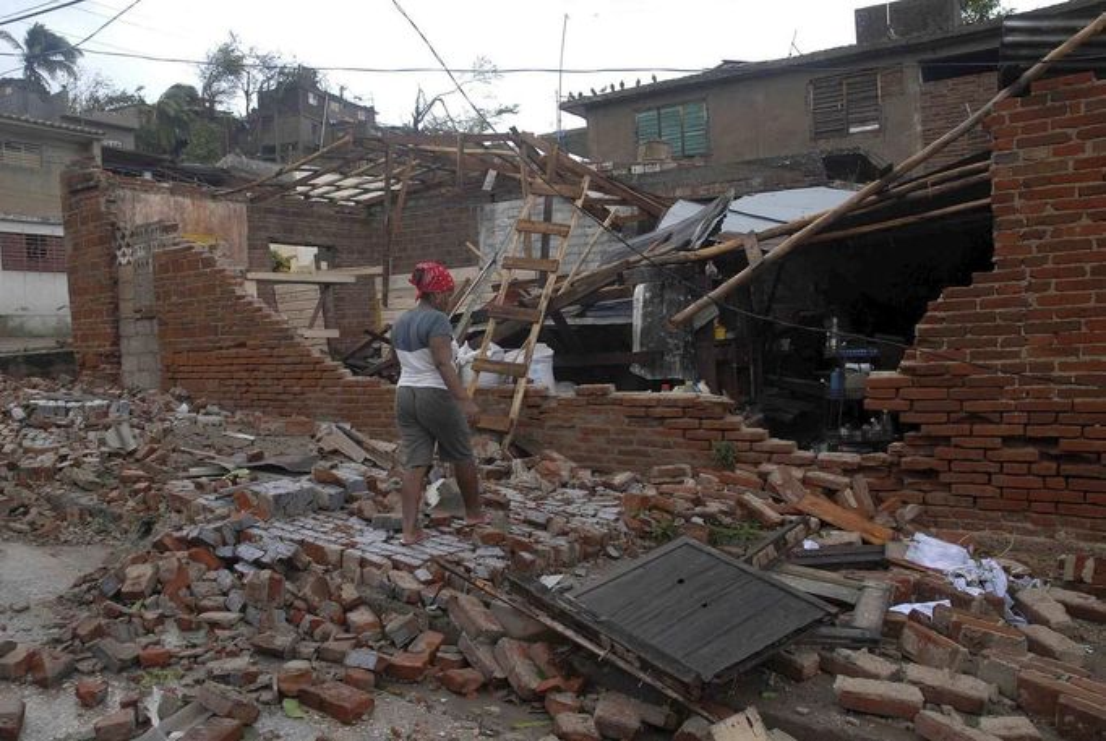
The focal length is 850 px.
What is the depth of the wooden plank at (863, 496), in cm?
574.4
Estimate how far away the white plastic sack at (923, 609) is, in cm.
440.6
